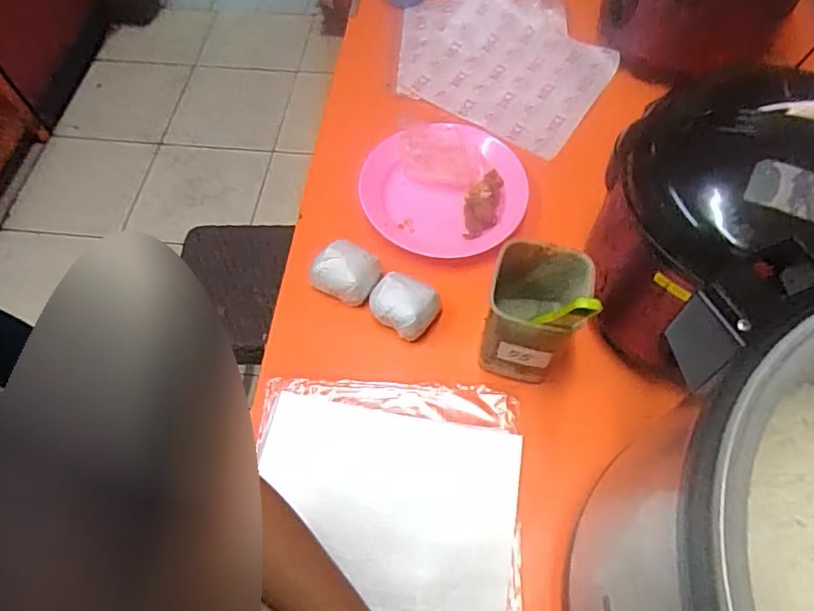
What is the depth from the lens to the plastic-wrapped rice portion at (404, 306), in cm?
65.1
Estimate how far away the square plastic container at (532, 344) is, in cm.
58.8
